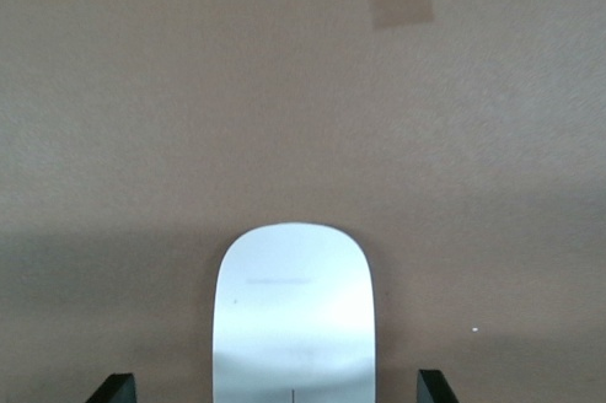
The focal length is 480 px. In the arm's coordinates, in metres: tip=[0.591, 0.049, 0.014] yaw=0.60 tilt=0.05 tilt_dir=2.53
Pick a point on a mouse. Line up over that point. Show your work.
Mouse: pixel (295, 318)
Spot straight below the gripper: (280, 373)
Offset right in the image: about 0.006 m
Offset up in the image: about 0.019 m
Image right, in the arm's axes = (cos(yaw), sin(yaw)) = (cos(0.60), sin(0.60)) = (0.825, 0.565)
Image up, in the arm's axes = (-sin(yaw), cos(yaw)) = (-0.565, 0.825)
Move = offset right * image right + offset up * image up = 0.006 * (0.825, 0.565) + 0.019 * (-0.565, 0.825) = (-0.006, 0.019) m
Goal = tip + move = (0.591, 0.049) + (-0.006, 0.019) = (0.585, 0.068) m
Length of the move = sqrt((-0.006)^2 + 0.019^2) = 0.01992 m
Lined up to begin with (within 0.02 m)? 0.01992 < 0.02, so yes
